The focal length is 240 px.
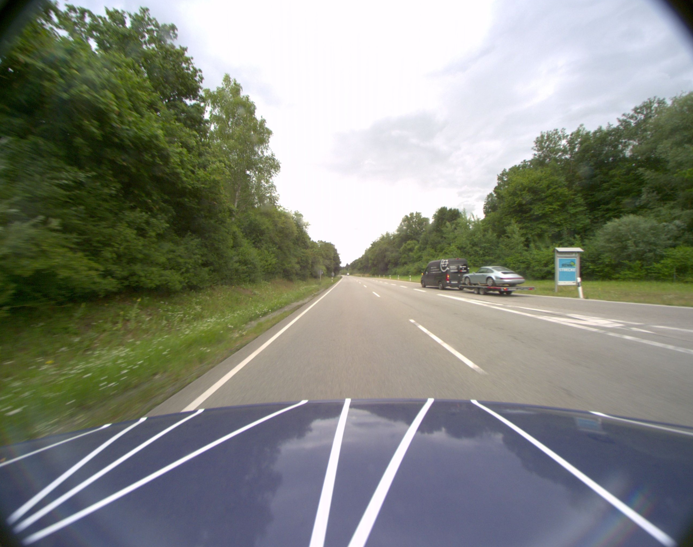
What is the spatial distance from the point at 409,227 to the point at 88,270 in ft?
256

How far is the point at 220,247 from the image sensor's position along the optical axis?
13.1m

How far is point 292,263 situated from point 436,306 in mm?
20584

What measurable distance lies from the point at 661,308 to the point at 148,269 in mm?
19471

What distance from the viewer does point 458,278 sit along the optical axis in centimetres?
1794

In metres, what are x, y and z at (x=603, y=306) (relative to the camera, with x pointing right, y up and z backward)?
(10.82, -1.38, -10.18)

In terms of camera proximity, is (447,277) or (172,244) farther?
(447,277)

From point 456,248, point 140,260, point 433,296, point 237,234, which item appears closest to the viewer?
point 140,260

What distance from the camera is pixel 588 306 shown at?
10250 millimetres

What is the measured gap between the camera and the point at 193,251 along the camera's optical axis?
1068 cm

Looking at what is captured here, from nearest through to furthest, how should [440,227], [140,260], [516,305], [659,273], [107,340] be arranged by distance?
[107,340] → [140,260] → [516,305] → [659,273] → [440,227]

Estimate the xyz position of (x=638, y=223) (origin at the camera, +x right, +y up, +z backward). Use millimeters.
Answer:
(27620, 4754, -22949)

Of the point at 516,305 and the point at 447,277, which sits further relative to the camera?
the point at 447,277

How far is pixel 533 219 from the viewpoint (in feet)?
117

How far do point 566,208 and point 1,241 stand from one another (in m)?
48.8

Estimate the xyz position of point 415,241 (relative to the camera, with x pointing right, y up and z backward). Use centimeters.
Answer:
(2020, 934, -7147)

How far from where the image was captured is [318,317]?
959cm

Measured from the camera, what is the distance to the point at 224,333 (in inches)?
280

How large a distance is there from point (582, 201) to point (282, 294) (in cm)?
4130

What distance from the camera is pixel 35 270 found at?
4.97 meters

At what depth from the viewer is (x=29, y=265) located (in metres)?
5.12

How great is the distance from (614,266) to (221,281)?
37070 mm

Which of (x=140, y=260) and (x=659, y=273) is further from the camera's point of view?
(x=659, y=273)
